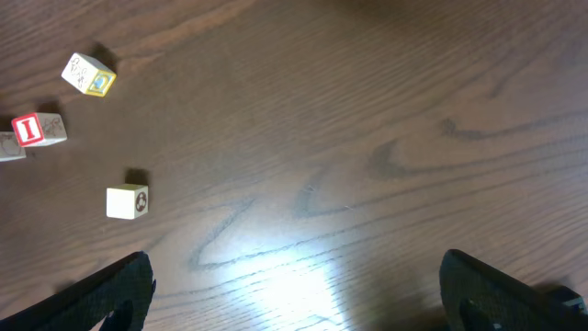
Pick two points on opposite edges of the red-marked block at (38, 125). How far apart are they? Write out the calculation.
Real size ≈ 3.4 cm
Edges: (35, 113), (43, 145)
Size in the image = √((43 − 35)² + (145 − 113)²) = 33 px
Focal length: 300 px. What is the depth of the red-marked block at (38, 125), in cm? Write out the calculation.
Distance from the camera = focal length × real size / size in the image = 300 × 3.4 / 33 = 30.9 cm
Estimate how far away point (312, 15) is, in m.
0.300
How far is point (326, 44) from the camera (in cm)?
30.1
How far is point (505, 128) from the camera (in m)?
0.294
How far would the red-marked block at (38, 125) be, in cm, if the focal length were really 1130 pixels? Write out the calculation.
Distance from the camera = focal length × real size / size in the image = 1130 × 3.4 / 33 = 116.4 cm
